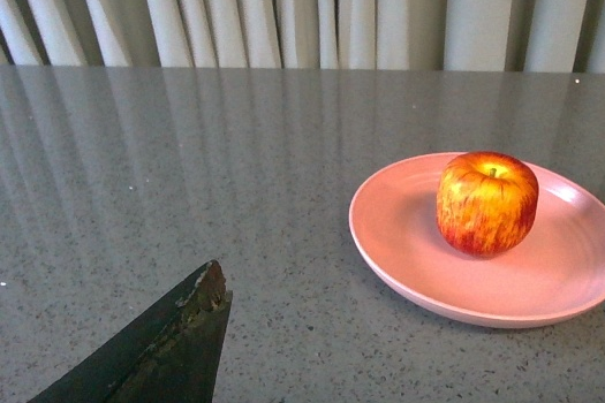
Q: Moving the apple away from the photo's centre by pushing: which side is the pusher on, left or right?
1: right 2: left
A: 2
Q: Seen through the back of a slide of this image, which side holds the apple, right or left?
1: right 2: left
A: 2
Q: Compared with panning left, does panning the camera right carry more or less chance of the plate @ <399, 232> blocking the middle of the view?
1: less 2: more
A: 2
